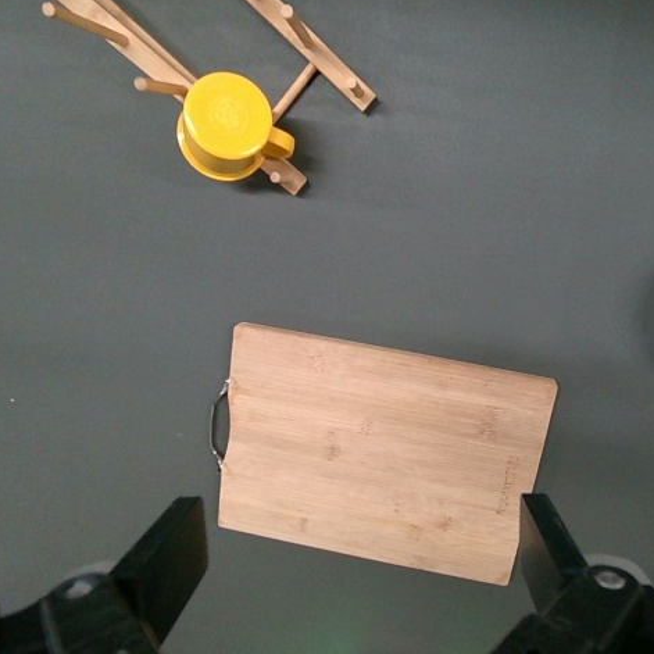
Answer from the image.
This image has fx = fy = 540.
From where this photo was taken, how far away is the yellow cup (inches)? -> 16.3 inches
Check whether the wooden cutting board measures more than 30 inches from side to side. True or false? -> False
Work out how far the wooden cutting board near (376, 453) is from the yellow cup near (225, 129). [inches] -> 13.4 inches
